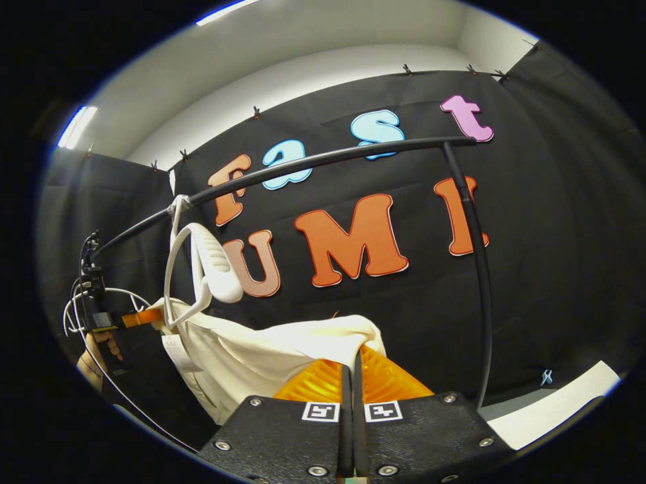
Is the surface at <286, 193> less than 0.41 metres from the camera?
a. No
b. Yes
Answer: a
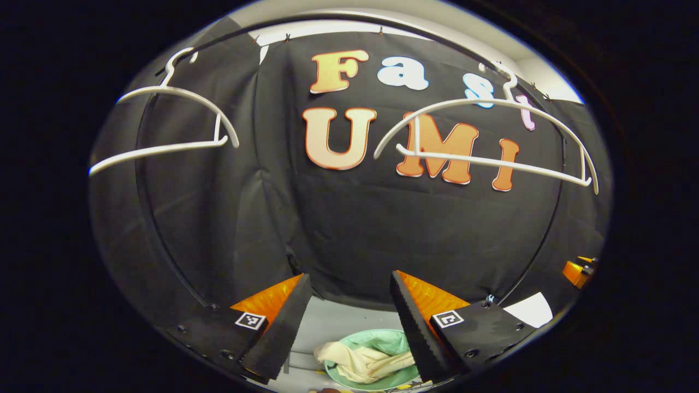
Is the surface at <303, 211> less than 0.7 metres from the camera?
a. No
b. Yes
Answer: a
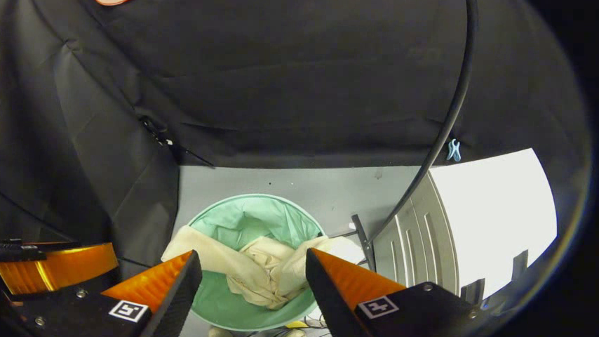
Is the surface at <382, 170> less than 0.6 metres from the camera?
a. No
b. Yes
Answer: a
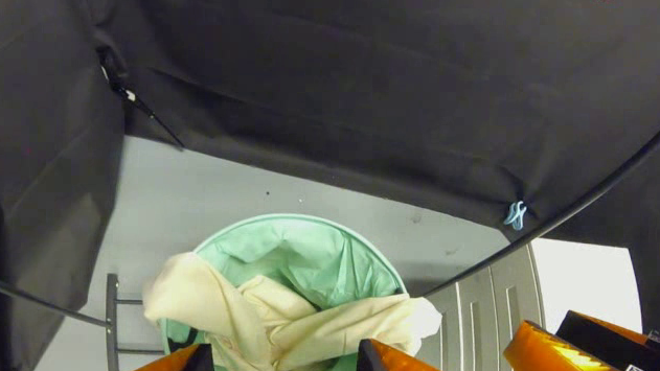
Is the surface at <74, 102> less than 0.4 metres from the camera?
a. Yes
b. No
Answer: b
